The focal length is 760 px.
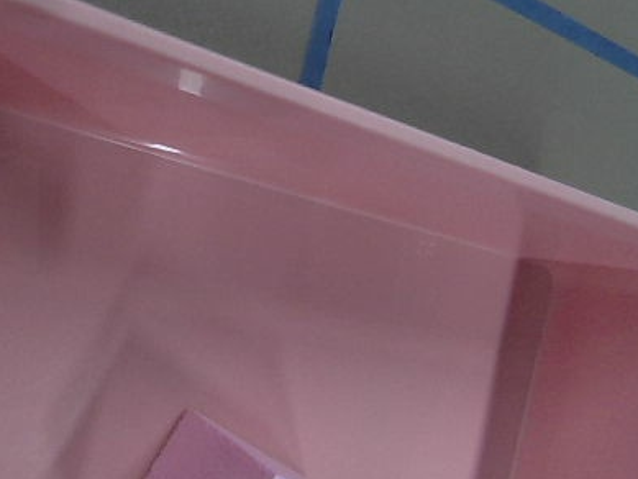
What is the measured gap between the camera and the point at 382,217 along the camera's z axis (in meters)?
0.305

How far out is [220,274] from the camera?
0.268 meters

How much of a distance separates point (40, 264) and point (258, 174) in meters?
0.080

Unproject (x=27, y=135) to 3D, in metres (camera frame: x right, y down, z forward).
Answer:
(-0.089, -0.032, 0.227)

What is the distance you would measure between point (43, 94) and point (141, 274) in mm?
74

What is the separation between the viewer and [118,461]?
25.4 cm

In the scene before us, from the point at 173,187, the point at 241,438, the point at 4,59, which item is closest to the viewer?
the point at 4,59

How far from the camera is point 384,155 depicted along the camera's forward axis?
0.649ft

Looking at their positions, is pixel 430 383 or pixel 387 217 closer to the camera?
pixel 387 217

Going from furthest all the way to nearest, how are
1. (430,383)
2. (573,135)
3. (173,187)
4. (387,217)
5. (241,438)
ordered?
1. (573,135)
2. (430,383)
3. (387,217)
4. (241,438)
5. (173,187)

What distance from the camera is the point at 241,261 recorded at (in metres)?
0.272

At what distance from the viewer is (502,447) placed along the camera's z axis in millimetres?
357

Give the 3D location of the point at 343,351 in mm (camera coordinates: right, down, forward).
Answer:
(10, 44, 301)

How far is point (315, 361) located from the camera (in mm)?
294

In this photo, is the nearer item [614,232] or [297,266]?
[614,232]

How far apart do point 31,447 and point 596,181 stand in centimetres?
28.2

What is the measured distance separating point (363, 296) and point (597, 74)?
0.166 metres

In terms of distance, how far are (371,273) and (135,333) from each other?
100mm

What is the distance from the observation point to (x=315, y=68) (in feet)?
0.934

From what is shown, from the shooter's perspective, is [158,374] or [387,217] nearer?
[158,374]

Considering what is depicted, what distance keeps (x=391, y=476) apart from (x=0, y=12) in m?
0.248

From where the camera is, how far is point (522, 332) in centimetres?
35.7

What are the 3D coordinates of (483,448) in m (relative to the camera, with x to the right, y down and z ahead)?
(0.074, 0.094, 0.350)
